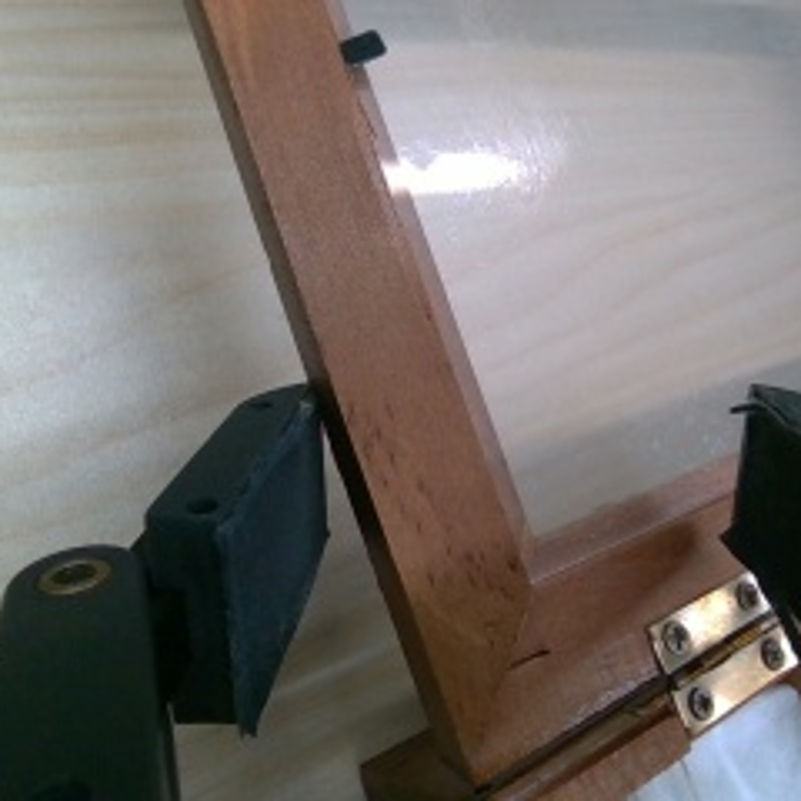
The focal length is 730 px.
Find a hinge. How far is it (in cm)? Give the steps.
Pixel: (722, 649)
Endpoints: (691, 602), (745, 699)
Size in pixels = sqrt((745 - 691)^2 + (699 - 602)^2) = 111 px
Real size ≈ 1.5 cm
Distance from the camera = focal length * real size / size in pixels = 730 * 1.5 / 111 = 9.9 cm
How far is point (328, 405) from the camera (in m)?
0.086
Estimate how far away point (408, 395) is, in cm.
8.8
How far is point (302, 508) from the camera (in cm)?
8.6
